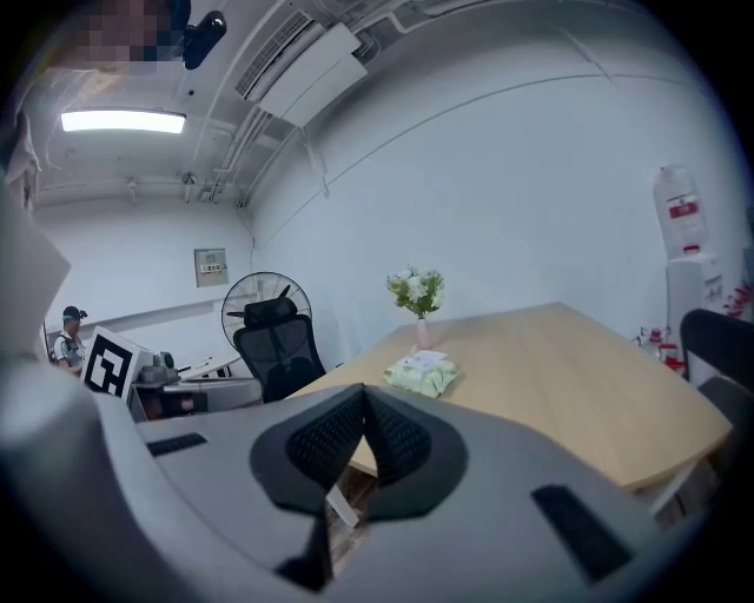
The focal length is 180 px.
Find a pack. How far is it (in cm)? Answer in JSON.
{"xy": [421, 375], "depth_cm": 39.3}
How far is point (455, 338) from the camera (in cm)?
70.7
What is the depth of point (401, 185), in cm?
110.2
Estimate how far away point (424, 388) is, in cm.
37.9
